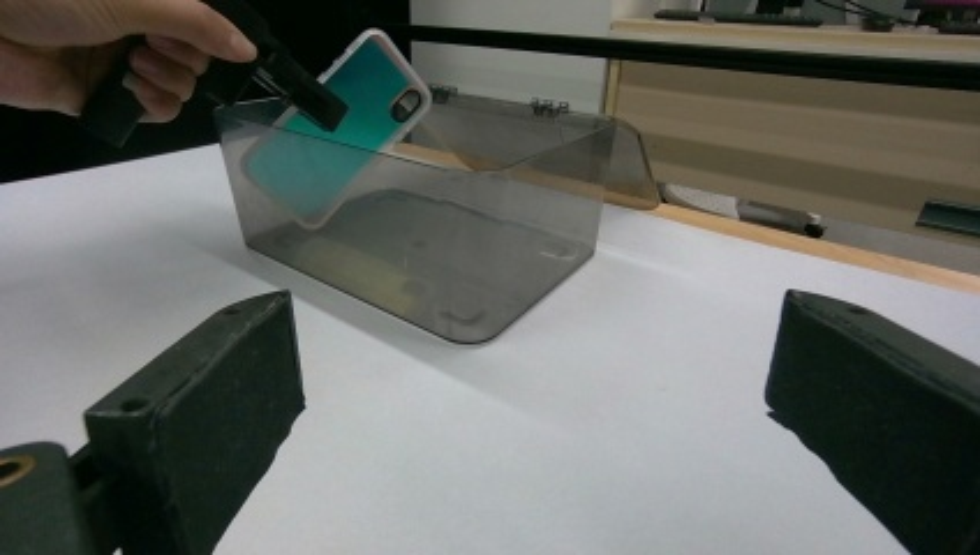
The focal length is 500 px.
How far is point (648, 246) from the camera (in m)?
0.393
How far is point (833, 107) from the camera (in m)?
1.173
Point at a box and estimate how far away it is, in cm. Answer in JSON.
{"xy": [458, 230], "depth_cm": 24.0}
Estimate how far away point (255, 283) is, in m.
0.327
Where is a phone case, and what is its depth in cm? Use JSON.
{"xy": [303, 169], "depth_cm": 28.9}
